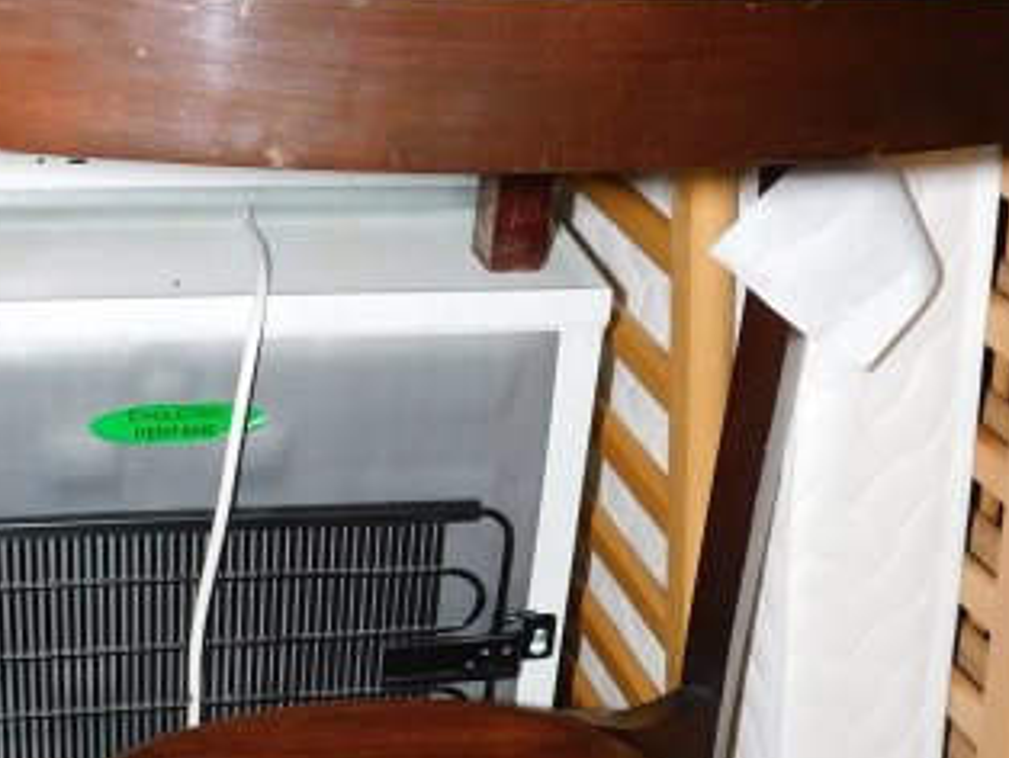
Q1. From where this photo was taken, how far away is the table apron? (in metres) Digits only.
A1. 0.92

